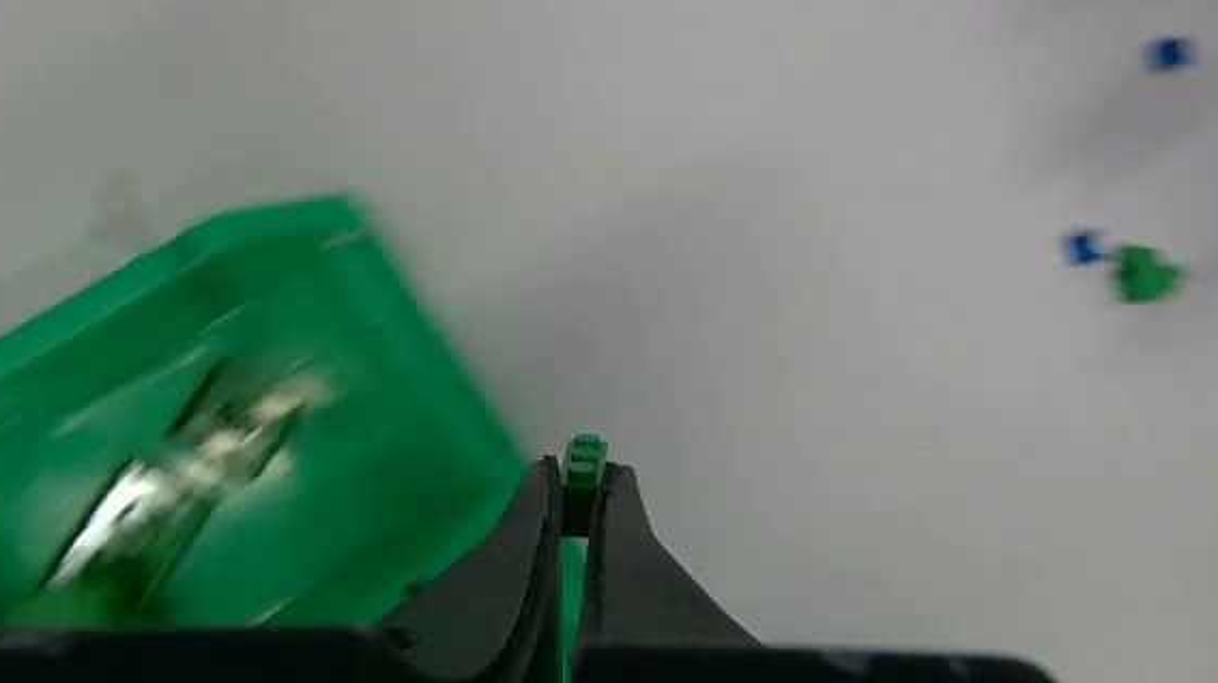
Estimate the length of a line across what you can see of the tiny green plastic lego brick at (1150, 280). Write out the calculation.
Real size ≈ 2.9 cm
Opposite edges: (1150, 248), (1150, 301)
Size in the image = 301 − 248 = 53 px
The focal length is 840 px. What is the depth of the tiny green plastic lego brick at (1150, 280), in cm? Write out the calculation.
Distance from the camera = focal length × real size / size in the image = 840 × 2.9 / 53 = 46.0 cm
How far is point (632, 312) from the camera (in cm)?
34.9
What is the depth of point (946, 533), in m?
0.40
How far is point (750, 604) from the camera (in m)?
0.36
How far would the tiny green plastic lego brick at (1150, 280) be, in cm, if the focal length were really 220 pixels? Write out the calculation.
Distance from the camera = focal length × real size / size in the image = 220 × 2.9 / 53 = 12.0 cm
